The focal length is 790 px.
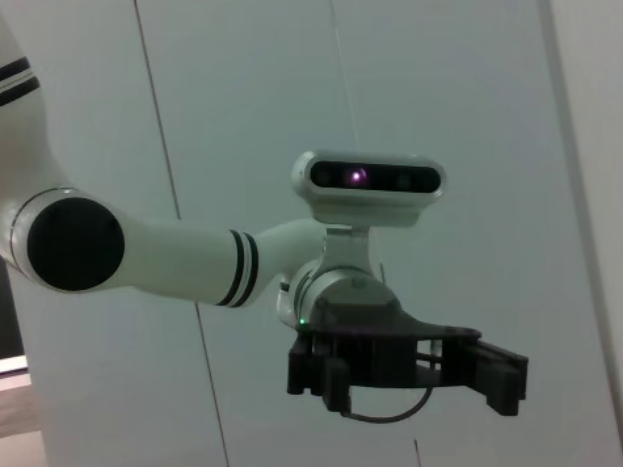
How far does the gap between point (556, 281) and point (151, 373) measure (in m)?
0.83

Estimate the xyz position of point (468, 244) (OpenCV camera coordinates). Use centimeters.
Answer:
(30.2, 2.2, 153.3)

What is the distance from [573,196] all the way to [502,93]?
0.760 feet

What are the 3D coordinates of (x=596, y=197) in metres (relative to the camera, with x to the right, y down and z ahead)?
(0.500, -0.063, 1.417)

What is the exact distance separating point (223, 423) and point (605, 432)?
74.4cm

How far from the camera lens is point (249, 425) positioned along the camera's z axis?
5.307 feet

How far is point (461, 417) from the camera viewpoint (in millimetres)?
1563

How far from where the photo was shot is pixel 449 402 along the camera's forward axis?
1.56 metres

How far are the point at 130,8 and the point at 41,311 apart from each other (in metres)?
0.65

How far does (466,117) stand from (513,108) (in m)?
0.09

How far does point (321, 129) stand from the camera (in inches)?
61.38

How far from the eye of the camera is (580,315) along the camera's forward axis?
4.976ft

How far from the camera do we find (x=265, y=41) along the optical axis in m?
1.57

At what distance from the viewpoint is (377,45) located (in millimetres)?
1527

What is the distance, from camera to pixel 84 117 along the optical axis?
5.361 ft

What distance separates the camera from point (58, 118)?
5.359 feet

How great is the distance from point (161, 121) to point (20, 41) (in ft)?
1.12

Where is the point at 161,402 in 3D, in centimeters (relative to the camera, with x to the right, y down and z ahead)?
(-30.9, 34.8, 163.1)
